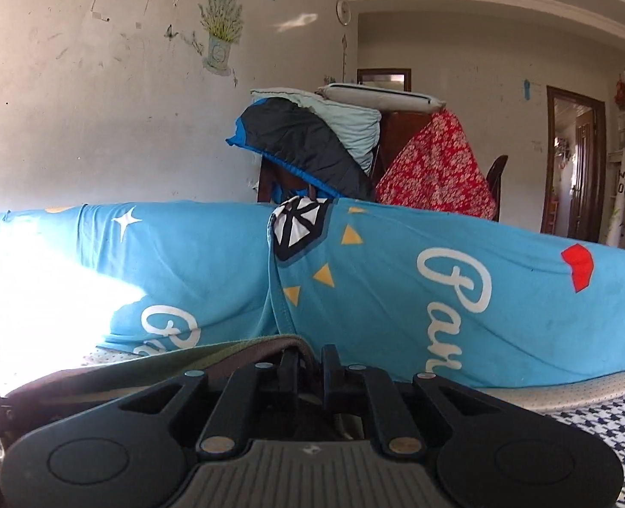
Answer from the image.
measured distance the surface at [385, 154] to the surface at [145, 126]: 2.9 feet
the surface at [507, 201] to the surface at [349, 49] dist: 7.8 feet
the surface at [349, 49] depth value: 8.0 feet
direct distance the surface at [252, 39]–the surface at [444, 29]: 9.5 feet
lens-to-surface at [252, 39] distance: 4.3 feet
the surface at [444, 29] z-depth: 9.4 feet
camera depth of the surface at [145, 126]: 3.1 feet
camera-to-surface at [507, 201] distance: 10.3 feet
